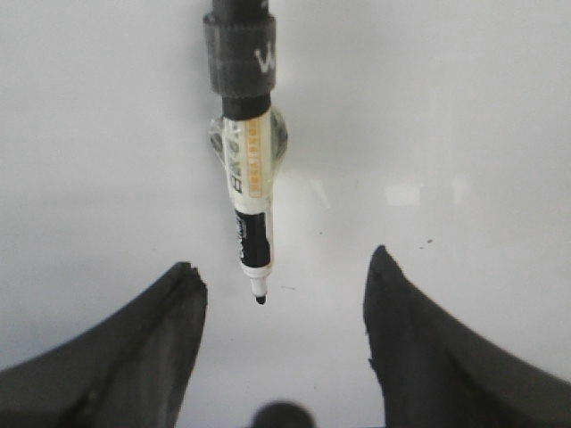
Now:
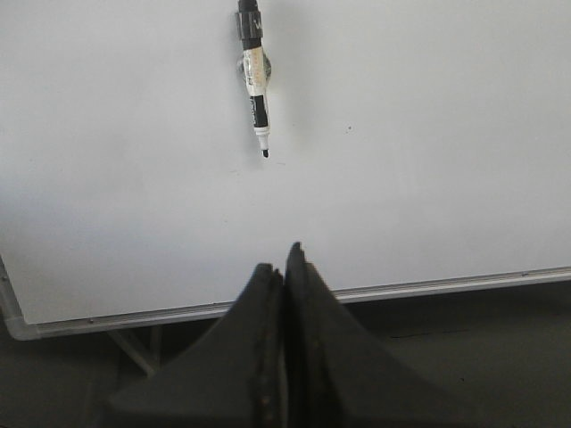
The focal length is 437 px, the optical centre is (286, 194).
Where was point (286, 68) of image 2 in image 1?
[321, 135]
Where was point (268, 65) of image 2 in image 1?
[283, 137]
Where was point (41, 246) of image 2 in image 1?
out of view
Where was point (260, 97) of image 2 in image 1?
[259, 217]
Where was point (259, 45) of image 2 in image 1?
[264, 109]
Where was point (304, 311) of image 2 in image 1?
on the gripper
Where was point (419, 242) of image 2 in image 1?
hidden
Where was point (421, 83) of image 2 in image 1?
out of view
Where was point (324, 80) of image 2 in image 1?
[397, 161]
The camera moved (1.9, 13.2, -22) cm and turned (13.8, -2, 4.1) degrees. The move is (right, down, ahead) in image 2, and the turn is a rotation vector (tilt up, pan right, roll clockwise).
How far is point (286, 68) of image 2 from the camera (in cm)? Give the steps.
Match in image 1: (321, 135)
Lens distortion: small
Corrected for the turn = (321, 135) rotated by (-13.8, 2, -4.1) degrees = (336, 238)
Parallax in y = 238 - 68 = 170 px
Pixels from centre = 238 - 194 = 44 px
Depth = (focal length * move down - pixels from centre * move ahead) / parallax = (437 * 13.2 - 44 * (-22)) / 170 = (5768.4 - (-968)) / 170 = 6736.4 / 170 = 39.6 cm
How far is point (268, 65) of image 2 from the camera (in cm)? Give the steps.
Match in image 1: (283, 137)
Lens distortion: small
Corrected for the turn = (283, 137) rotated by (-13.8, 2, -4.1) degrees = (298, 243)
Parallax in y = 243 - 65 = 178 px
Pixels from centre = 243 - 194 = 49 px
Depth = (focal length * move down - pixels from centre * move ahead) / parallax = (437 * 13.2 - 49 * (-22)) / 178 = (5768.4 - (-1078)) / 178 = 6846.4 / 178 = 38.5 cm
